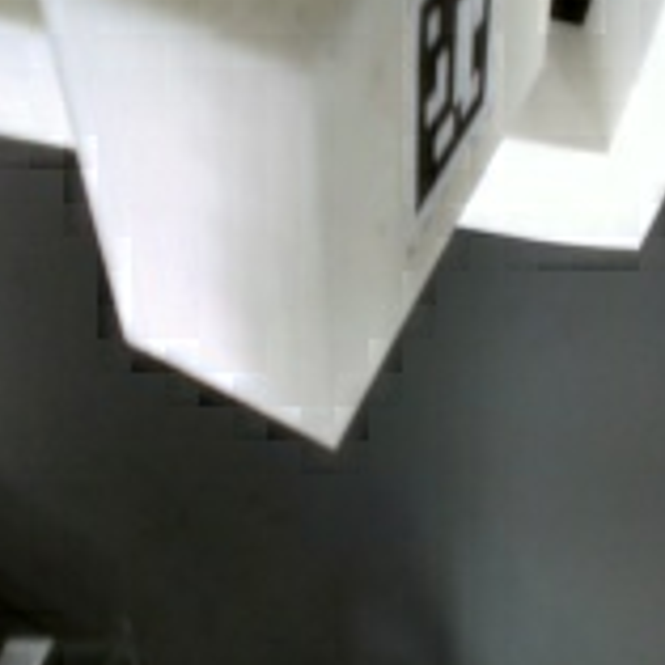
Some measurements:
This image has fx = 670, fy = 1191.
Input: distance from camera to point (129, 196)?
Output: about 3.5 in
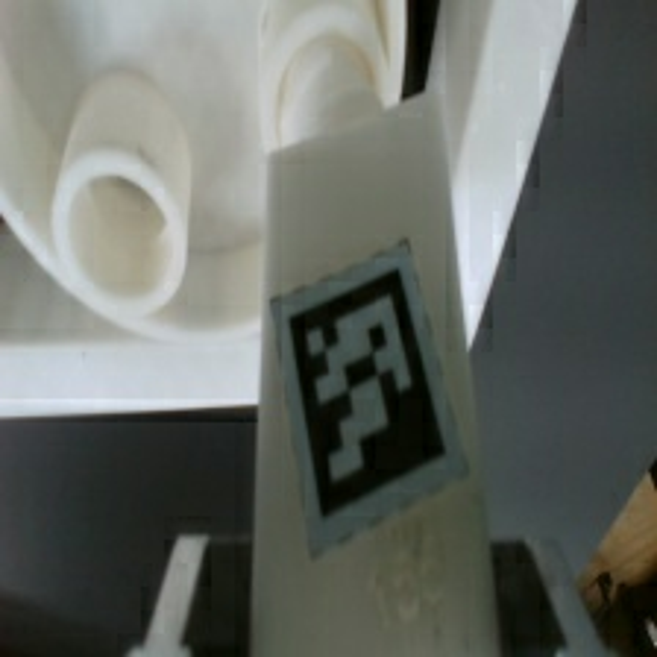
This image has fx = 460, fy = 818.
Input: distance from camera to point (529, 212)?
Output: about 6.9 in
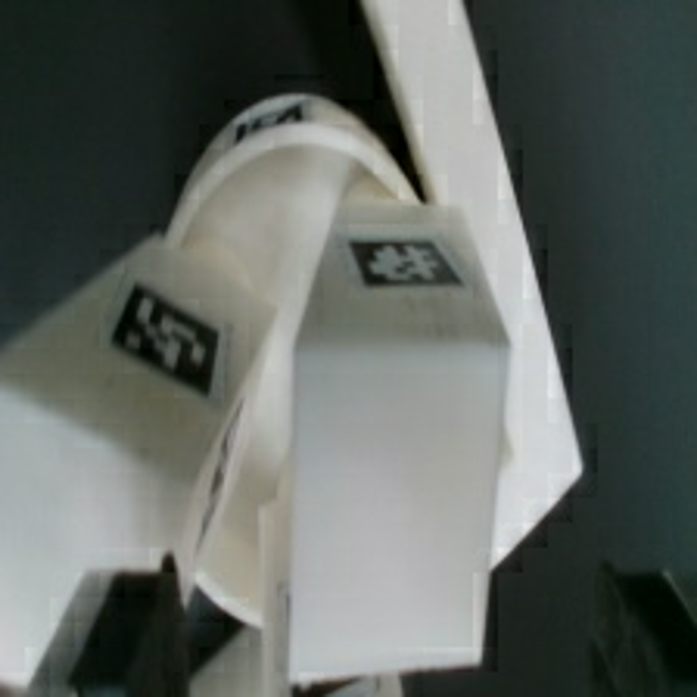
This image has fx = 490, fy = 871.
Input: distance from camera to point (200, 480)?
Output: about 3.5 in
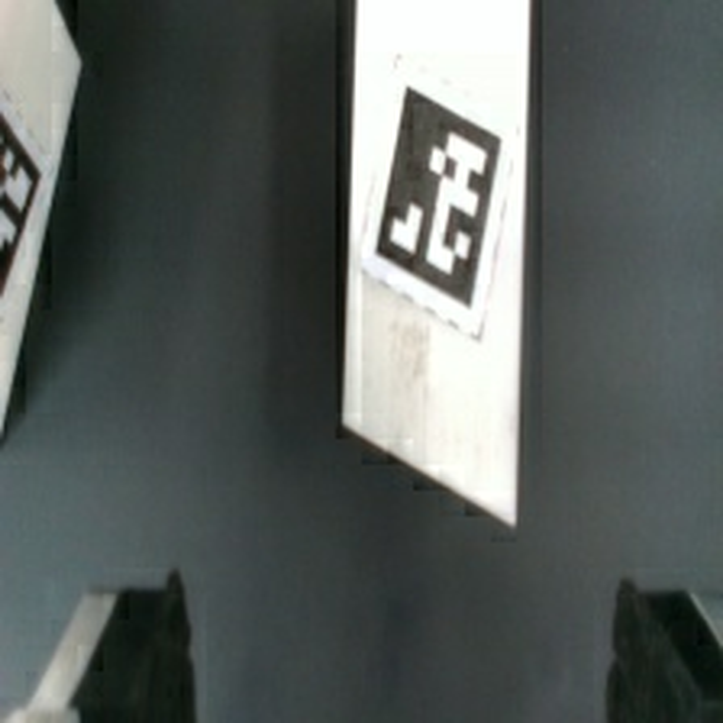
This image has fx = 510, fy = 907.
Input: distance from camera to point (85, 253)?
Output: about 5.3 in
